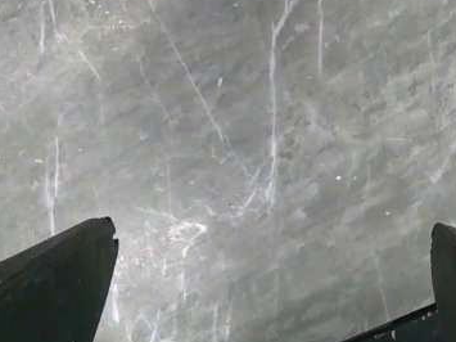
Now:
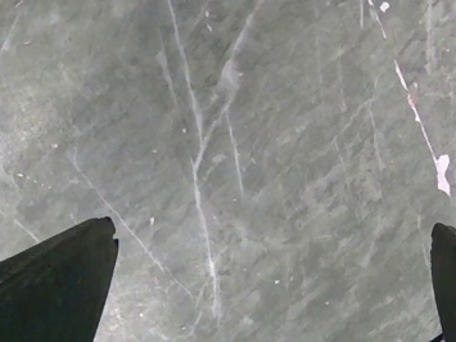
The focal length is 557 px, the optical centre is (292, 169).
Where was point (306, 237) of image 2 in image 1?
[378, 135]
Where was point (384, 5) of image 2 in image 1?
out of view
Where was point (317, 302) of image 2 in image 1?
[377, 210]
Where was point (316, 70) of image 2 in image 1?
out of view
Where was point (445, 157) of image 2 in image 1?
out of view
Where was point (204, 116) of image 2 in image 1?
out of view
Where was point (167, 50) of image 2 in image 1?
out of view
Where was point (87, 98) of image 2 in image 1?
out of view
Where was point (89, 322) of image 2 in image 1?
on the gripper
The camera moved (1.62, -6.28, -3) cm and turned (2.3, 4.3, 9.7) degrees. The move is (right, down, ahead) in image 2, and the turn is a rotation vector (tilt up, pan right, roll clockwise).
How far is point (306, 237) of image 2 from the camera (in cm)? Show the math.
In image 1: (378, 135)
Lens distortion: small
With the camera's turn undone = (378, 135) rotated by (-2.3, -4.3, -9.7) degrees = (331, 147)
Parallax in y = 147 - 237 = -90 px
Pixels from centre = 147 - 169 = -22 px
Depth = (focal length × move down - pixels from centre × move ahead) / parallax = (557 × (-6.28) - (-22) × (-3)) / (-90) = (-3497.96 - 66) / (-90) = -3563.96 / (-90) = 39.6 cm
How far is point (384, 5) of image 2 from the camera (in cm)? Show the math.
In image 1: out of view, so can't triangulate
Depth by eye ≈ 39.1 cm
